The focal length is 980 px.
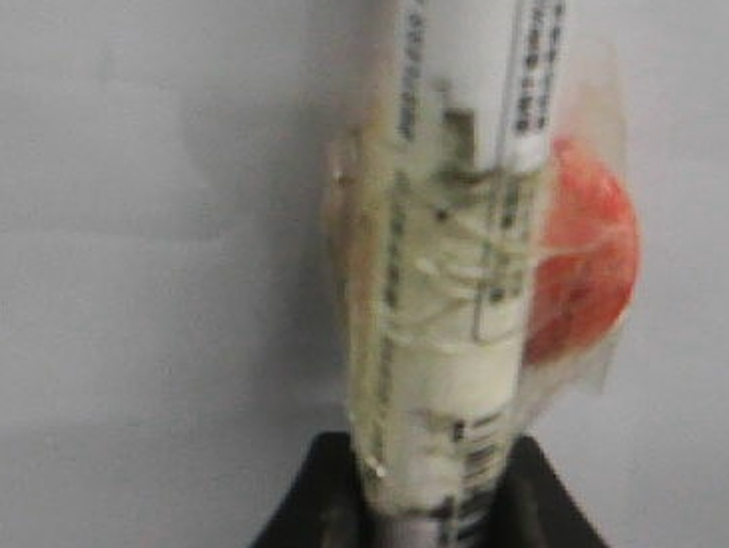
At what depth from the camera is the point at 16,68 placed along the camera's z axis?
12.2 centimetres

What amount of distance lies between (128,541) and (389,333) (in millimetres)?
96

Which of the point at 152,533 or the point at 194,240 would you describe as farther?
the point at 152,533

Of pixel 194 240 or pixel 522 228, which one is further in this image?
pixel 194 240

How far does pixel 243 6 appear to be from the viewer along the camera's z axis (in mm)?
116

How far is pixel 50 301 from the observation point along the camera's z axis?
14.4 cm

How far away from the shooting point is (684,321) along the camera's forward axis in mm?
144

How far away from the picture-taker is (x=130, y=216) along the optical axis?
135 mm

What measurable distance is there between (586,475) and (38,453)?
0.292ft

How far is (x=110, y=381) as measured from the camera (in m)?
0.15

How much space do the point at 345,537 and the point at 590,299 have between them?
5.7cm

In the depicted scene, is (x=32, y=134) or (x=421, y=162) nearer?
(x=421, y=162)

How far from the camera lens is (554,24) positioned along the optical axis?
3.60 inches

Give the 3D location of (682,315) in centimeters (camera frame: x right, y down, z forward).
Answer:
(4.7, 0.6, 14.3)

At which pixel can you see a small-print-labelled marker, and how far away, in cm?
(477,88), 9.0 cm

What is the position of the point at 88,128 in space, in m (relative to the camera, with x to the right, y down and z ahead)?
(-0.035, -0.019, 0.127)

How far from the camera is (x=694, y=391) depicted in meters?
0.15

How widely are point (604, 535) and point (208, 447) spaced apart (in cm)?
7.1
